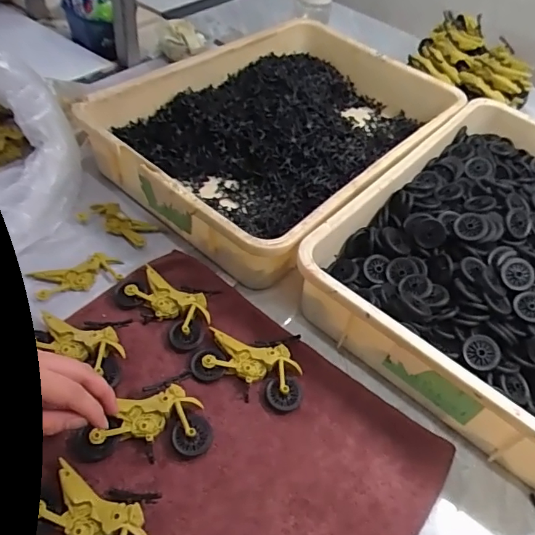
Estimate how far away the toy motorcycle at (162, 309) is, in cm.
54.1
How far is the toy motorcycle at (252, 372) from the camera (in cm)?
49.9
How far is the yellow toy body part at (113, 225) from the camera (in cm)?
62.2
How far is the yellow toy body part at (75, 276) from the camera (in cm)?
56.4
